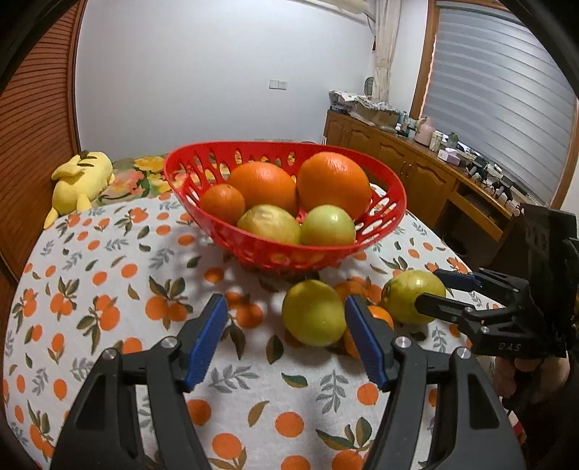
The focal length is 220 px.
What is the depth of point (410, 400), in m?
0.047
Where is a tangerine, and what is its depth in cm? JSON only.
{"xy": [328, 178], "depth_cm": 21.7}
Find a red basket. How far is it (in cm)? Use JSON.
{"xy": [195, 167], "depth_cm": 23.4}
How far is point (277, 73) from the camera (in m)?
1.645
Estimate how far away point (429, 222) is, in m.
1.272
